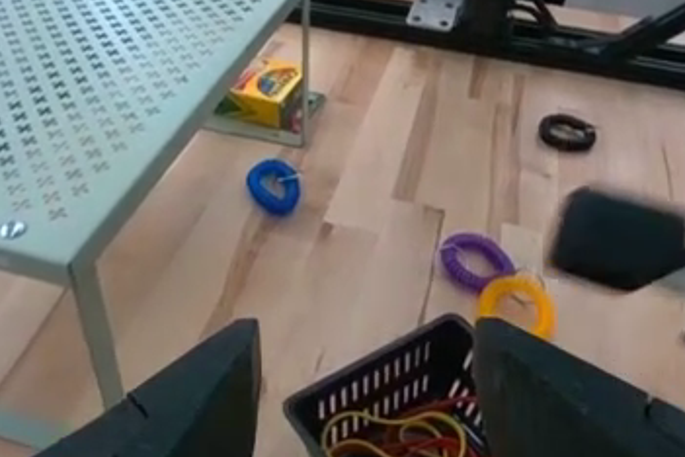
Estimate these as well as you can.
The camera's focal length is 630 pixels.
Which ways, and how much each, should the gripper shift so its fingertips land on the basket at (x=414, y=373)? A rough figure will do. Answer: To get to the basket at (x=414, y=373): 0.04 m right, 0.14 m down and 0.20 m forward.
